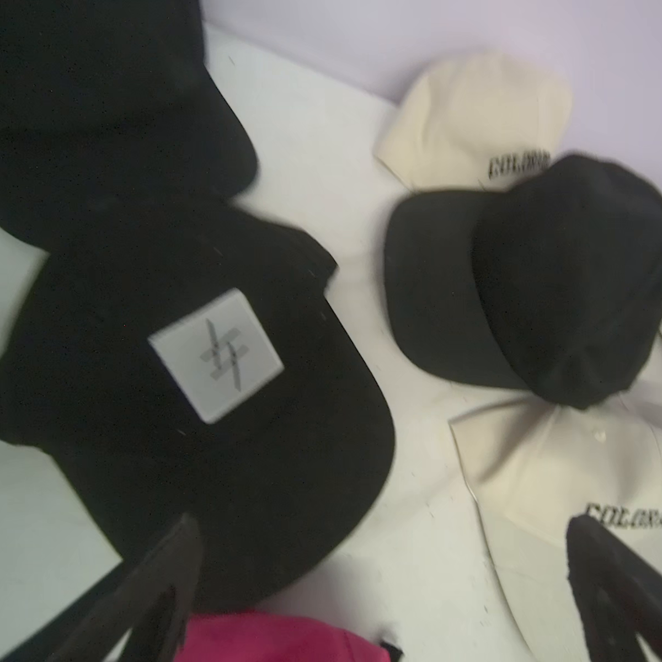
[request] Q: how far are the fingertips from the black cap at <529, 277>?
[reply] 22 cm
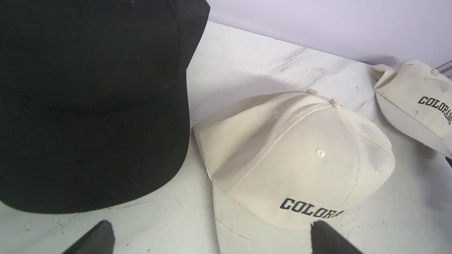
[request] Q: how far are the fingertips from the black cap?
[reply] 15 cm
